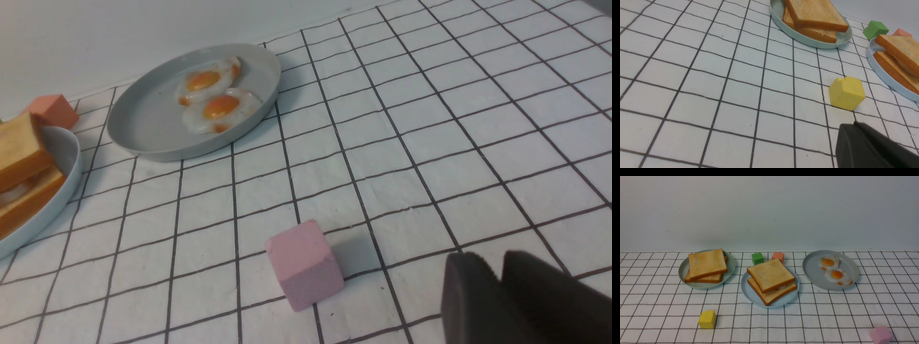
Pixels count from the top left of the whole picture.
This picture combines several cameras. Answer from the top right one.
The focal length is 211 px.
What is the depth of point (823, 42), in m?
0.38
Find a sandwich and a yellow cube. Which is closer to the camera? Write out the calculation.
Sandwich: pixel (898, 53), depth ≈ 40.6 cm
Yellow cube: pixel (846, 93), depth ≈ 28.7 cm
Compare the depths: 28.7 < 40.6
Answer: yellow cube
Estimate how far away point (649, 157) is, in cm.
18.7
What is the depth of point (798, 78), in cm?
32.8
